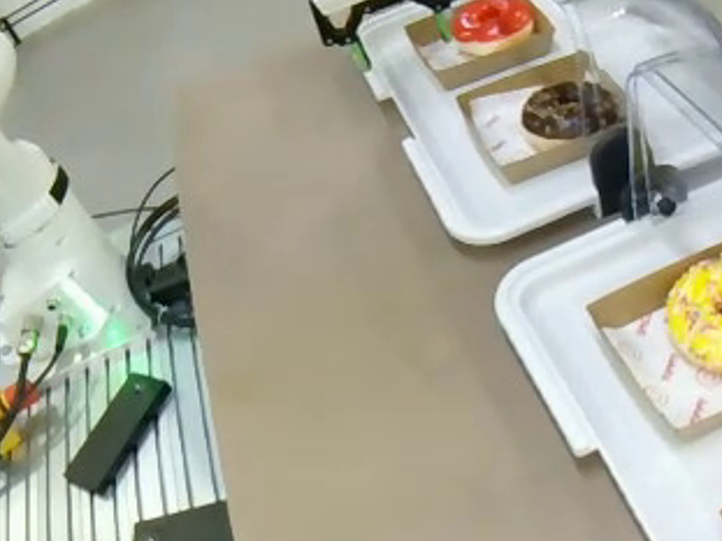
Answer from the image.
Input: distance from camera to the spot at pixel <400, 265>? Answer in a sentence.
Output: The distance between the lens and the spot at pixel <400, 265> is 29.1 in.
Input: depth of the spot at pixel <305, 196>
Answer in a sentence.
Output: The depth of the spot at pixel <305, 196> is 33.6 in.
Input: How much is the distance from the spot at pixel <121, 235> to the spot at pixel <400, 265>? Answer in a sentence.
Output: In the real scene, the spot at pixel <121, 235> and the spot at pixel <400, 265> are separated by 22.8 in, point to point.
